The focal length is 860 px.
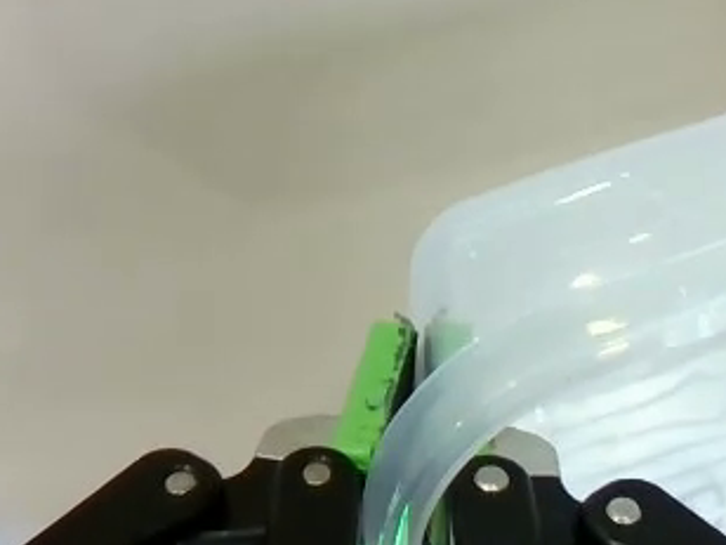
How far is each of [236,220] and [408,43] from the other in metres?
0.108

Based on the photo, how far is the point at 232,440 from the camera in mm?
429

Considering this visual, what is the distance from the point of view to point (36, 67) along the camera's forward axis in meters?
0.333

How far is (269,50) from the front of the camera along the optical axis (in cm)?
34.0

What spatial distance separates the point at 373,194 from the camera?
14.70 inches

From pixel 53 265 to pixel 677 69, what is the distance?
0.298 m

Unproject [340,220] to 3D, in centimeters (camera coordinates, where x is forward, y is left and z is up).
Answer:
(37.8, 1.0, 2.3)

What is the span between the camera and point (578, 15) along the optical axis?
0.343 meters

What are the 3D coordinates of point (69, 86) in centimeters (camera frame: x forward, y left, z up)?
(33.8, 12.4, 7.6)

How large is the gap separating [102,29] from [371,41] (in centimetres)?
11.1

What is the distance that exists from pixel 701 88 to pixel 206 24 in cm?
22.3

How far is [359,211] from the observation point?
37.7 centimetres

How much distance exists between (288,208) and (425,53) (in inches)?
3.55

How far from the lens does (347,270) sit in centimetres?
38.9

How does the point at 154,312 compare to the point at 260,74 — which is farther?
the point at 154,312

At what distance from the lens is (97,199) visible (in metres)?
0.363

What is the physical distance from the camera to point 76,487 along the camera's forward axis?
1.433ft

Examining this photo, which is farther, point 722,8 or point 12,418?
point 12,418

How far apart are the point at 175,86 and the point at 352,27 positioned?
77 millimetres

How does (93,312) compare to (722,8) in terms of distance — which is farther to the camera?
(93,312)

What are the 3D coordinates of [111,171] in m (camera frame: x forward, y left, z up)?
(0.358, 0.109, 0.042)
